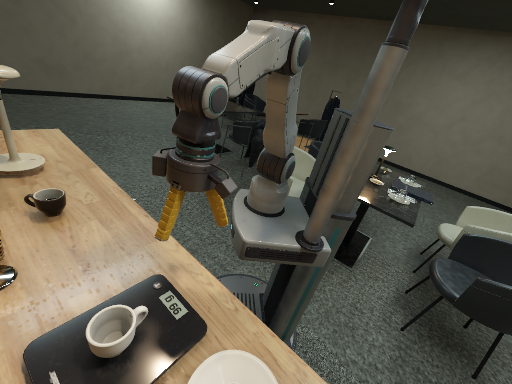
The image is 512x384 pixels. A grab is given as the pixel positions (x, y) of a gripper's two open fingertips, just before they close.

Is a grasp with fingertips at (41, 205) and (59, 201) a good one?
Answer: No

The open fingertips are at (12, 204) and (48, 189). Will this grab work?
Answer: No

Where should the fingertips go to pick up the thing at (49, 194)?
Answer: [[27, 211], [70, 197]]

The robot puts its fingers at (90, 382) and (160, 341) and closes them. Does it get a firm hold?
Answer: No

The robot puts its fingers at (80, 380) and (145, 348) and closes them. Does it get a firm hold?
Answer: No

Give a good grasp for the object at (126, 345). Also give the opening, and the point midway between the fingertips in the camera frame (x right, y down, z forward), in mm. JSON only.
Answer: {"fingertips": [[84, 345], [151, 317]], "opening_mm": 90, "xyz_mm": [-210, 215, 354]}

